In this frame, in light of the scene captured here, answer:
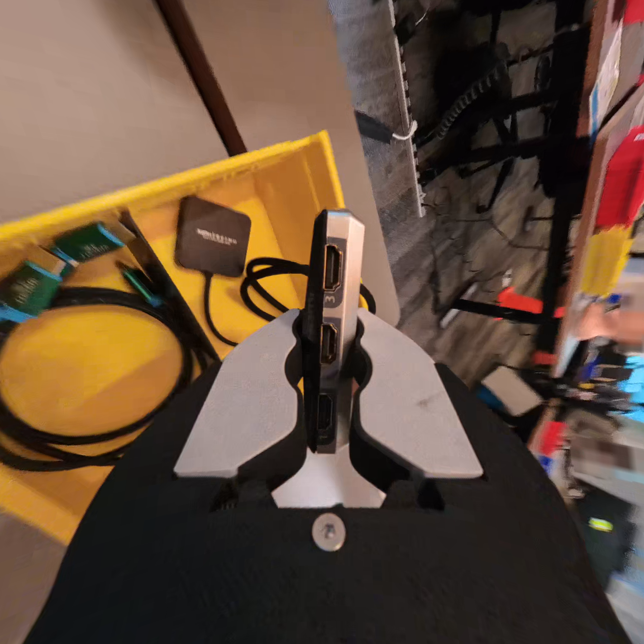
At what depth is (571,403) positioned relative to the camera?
2.94 metres

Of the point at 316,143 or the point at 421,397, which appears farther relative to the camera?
the point at 316,143

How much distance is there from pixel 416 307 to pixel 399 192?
2.408 ft

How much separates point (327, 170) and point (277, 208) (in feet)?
0.26

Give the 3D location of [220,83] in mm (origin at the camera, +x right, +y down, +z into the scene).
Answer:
(-87, -204, 256)

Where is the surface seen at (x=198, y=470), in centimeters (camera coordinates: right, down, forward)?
(-2.7, 3.3, 6.3)

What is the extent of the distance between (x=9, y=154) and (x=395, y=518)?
0.29 metres

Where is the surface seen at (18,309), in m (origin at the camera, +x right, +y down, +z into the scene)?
(-0.162, -0.007, 0.159)

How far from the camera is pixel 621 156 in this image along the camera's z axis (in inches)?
40.67

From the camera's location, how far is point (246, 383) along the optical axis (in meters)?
0.09

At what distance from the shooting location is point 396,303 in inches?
19.83

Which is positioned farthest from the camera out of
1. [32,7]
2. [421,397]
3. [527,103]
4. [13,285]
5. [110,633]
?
[527,103]

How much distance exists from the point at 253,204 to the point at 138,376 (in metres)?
0.20

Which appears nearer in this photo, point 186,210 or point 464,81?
point 186,210

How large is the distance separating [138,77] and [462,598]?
12.77 inches

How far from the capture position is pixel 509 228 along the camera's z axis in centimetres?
259.6

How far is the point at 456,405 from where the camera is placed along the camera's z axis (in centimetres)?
7.8

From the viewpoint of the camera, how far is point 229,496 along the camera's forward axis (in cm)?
6.3

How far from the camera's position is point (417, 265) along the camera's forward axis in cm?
178.7

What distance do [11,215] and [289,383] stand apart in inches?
9.33

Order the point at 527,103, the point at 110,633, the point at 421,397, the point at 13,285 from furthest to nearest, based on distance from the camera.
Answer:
the point at 527,103 → the point at 13,285 → the point at 421,397 → the point at 110,633

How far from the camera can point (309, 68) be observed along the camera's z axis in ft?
1.00
